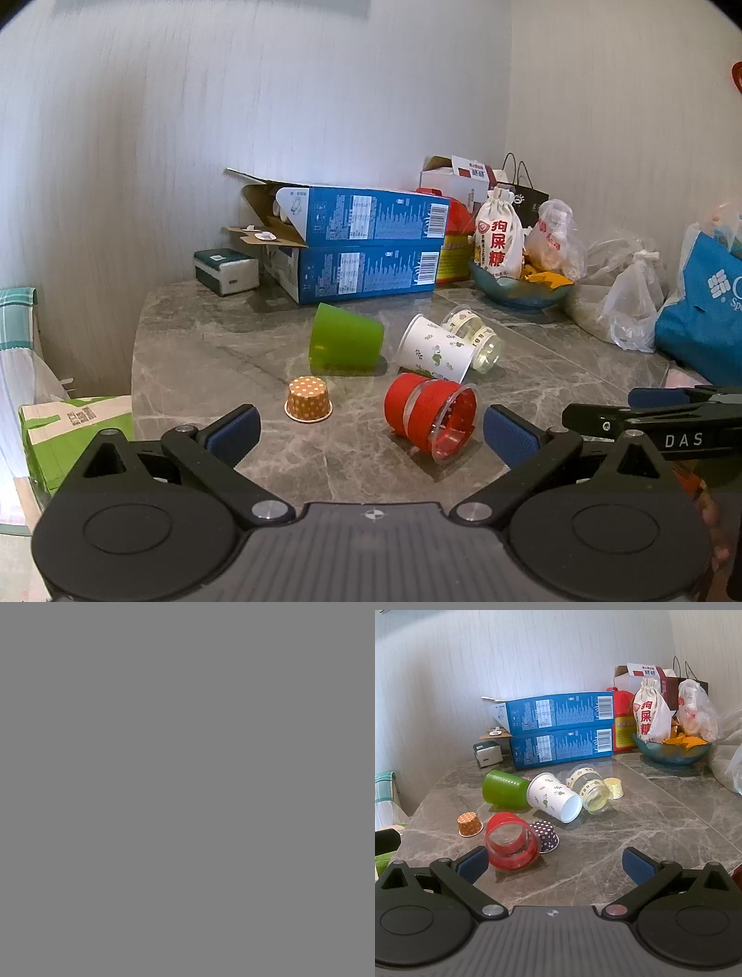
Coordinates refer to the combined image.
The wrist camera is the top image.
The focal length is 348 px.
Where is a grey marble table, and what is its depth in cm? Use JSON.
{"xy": [195, 343], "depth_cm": 42.8}
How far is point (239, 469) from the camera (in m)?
0.251
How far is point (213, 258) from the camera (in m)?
0.590
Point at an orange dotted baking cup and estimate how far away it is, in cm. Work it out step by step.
Location: (308, 398)
Opposite edges: (287, 398), (329, 398)
Apparent span = 329 - 287 = 42 px
Actual span ~ 4.1 cm
Depth = focal length * actual span / apparent span = 348 * 4.1 / 42 = 34.0 cm
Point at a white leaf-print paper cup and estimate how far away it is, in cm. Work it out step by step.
Location: (436, 349)
Opposite edges: (402, 336), (467, 371)
Apparent span = sqrt((467 - 402)**2 + (371 - 336)**2) = 74 px
Actual span ~ 8.1 cm
Depth = focal length * actual span / apparent span = 348 * 8.1 / 74 = 38.1 cm
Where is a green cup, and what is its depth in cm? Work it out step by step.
Location: (346, 343)
Opposite edges: (310, 338), (382, 347)
Apparent span = sqrt((382 - 310)**2 + (347 - 338)**2) = 73 px
Actual span ~ 8.2 cm
Depth = focal length * actual span / apparent span = 348 * 8.2 / 73 = 39.1 cm
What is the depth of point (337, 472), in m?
0.262
